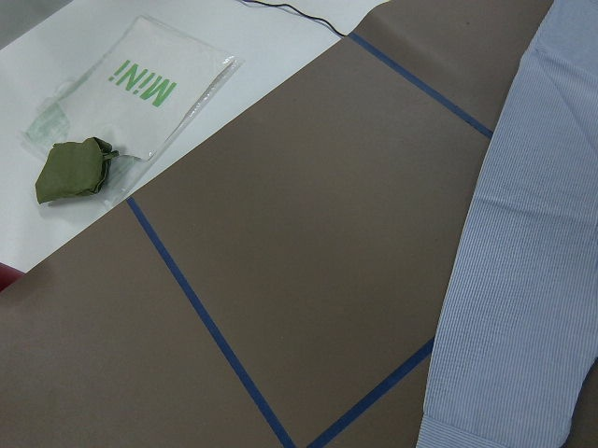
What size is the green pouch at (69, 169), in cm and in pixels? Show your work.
True span: about 12.6 cm
Edge pixels: (39, 174), (109, 163)
Span in pixels = sqrt((109 - 39)^2 + (174 - 163)^2) = 71 px
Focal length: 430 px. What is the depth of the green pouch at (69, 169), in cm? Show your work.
Depth = focal length * true span / span in pixels = 430 * 12.6 / 71 = 76.3 cm
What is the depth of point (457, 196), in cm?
50.3
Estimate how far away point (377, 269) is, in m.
0.485
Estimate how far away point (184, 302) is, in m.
0.516
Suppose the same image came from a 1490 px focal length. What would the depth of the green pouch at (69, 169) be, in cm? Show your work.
Depth = focal length * true span / span in pixels = 1490 * 12.6 / 71 = 264.4 cm
